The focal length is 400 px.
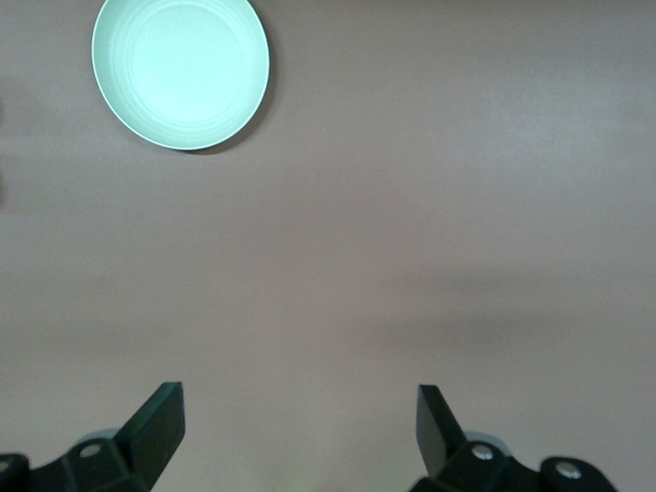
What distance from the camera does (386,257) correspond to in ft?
1.935

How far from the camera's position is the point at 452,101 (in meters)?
0.556

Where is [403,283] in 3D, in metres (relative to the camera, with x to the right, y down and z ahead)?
(0.109, 0.054, 0.597)

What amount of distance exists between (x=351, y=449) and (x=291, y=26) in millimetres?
643

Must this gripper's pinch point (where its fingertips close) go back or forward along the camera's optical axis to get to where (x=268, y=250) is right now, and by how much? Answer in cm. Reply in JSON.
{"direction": "forward", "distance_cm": 41.8}

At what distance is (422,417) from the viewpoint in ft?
0.456

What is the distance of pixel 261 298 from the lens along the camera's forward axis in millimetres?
593

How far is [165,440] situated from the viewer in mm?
133

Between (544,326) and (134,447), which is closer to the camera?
(134,447)

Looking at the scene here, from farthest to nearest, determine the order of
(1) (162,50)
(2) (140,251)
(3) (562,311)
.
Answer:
(3) (562,311), (2) (140,251), (1) (162,50)

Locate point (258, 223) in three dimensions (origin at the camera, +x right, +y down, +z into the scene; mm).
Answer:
(-104, -34, 574)

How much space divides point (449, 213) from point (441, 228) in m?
0.024

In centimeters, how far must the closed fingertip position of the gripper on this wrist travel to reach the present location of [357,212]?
43.1

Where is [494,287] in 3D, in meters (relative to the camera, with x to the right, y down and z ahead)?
(0.250, 0.061, 0.603)

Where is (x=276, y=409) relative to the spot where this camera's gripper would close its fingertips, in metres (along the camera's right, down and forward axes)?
(-0.075, 0.196, 0.461)

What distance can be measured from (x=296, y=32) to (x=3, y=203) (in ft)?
1.558

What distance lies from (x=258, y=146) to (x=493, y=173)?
34.0 cm

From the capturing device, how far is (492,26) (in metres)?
0.541

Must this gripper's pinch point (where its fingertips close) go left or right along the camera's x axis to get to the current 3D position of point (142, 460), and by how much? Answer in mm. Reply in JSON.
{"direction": "left", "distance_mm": 45}

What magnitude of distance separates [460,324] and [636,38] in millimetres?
473

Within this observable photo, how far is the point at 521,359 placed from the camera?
2.044 ft

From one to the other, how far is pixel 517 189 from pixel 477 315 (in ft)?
0.650

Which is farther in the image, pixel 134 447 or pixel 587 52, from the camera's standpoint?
pixel 587 52

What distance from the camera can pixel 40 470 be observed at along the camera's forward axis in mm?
104

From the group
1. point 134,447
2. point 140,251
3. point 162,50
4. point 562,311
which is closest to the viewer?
point 134,447

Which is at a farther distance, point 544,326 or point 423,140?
point 544,326

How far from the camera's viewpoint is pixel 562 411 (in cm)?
63.9
